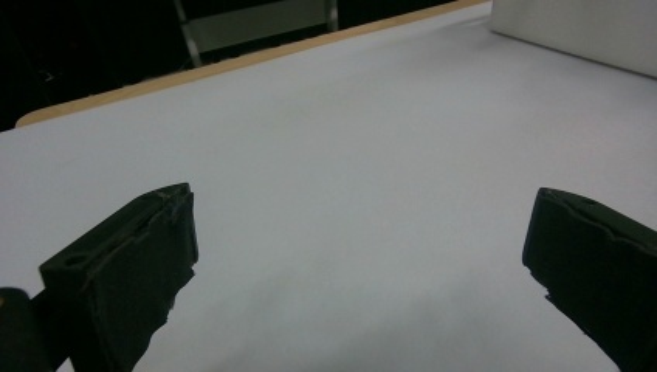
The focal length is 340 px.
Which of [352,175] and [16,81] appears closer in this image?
[352,175]

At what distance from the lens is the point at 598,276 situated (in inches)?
2.76

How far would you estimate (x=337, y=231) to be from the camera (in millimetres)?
206

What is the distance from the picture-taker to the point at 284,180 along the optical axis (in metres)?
0.247

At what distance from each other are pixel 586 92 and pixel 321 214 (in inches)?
11.21

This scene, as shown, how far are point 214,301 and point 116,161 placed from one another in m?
0.177

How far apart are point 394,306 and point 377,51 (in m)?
0.348

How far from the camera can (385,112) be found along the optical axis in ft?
1.016

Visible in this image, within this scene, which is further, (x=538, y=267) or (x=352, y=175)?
(x=352, y=175)

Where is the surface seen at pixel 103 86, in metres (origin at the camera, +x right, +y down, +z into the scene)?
(-1.024, -0.457, 1.516)

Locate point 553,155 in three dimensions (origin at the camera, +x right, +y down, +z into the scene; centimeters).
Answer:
(16.6, -2.3, 24.7)

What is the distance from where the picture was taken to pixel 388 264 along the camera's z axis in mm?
186

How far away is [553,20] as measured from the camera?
373 millimetres

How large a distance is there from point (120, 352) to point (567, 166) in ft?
0.906

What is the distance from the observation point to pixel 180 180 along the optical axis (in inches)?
10.02

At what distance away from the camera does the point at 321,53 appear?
1.437 feet

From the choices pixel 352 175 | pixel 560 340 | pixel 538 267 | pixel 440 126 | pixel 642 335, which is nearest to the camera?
pixel 642 335
